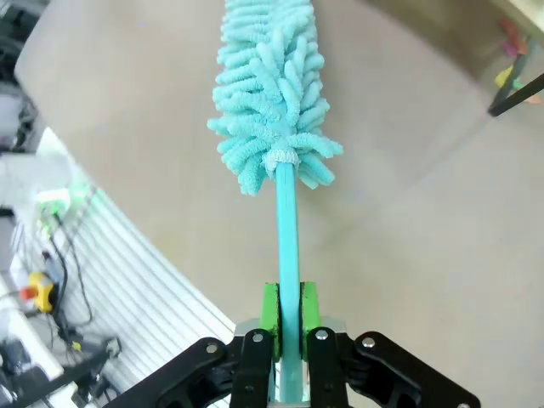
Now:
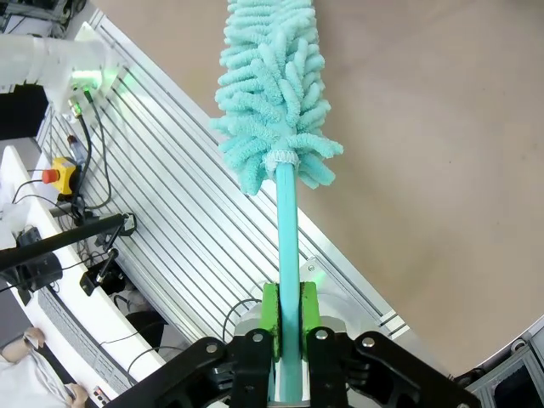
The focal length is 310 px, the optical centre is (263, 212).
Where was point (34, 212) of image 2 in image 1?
[15, 323]
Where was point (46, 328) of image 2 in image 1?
out of view
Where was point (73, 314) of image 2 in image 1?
out of view
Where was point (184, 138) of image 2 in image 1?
[160, 269]
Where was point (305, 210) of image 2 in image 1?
hidden
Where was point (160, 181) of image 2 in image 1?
[140, 308]
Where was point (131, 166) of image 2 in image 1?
[109, 291]
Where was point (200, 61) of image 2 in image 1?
[169, 215]
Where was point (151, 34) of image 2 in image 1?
[114, 173]
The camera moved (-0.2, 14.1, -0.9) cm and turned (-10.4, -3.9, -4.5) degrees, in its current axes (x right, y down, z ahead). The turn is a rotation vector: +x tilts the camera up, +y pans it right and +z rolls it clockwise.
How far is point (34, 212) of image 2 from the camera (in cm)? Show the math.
In image 1: (15, 323)
Lens distortion: too large to triangulate
Depth by eye ~ 74.7 cm
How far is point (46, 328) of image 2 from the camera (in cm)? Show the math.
In image 1: out of view, so can't triangulate
Depth by eye ~ 94.1 cm
